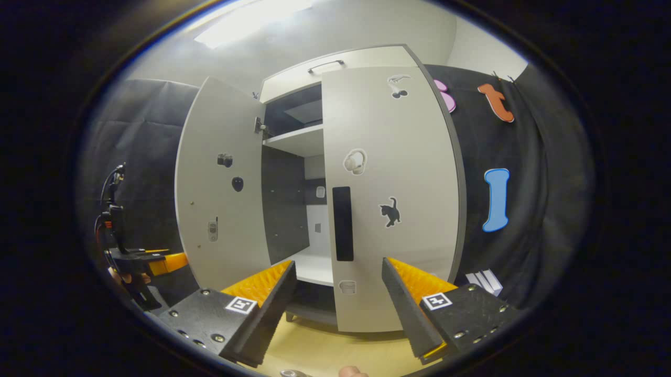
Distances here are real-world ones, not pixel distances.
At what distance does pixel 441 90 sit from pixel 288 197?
2.806 feet

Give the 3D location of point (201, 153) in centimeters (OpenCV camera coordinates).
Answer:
(-28.1, -9.2, 25.8)

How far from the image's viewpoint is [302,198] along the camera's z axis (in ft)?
2.205

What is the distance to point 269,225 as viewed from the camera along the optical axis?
47.5 centimetres

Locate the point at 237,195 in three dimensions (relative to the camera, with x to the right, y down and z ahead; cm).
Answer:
(-24.3, 0.7, 36.4)

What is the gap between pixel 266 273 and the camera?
11.5 centimetres

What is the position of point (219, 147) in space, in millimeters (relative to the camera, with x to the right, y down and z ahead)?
(-267, -116, 305)

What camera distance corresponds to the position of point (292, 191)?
1.995ft

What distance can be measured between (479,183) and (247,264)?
2.868 ft

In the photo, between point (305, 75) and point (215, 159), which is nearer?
point (215, 159)

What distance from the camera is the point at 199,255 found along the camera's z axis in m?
0.237

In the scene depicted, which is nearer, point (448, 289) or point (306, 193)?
point (448, 289)

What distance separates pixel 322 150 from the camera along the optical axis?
603mm

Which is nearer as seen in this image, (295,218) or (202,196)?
(202,196)

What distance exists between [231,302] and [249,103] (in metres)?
0.510

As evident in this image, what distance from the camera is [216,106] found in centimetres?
27.1

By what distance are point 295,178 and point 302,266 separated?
36.8cm

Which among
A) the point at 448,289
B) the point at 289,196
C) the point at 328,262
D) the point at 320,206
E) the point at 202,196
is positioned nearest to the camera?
the point at 448,289

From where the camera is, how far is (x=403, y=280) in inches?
4.01

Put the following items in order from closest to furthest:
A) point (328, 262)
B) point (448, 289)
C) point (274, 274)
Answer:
point (448, 289), point (274, 274), point (328, 262)

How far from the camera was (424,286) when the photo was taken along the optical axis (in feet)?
0.288

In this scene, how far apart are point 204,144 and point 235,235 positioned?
0.828 feet

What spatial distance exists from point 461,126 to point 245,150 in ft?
2.609
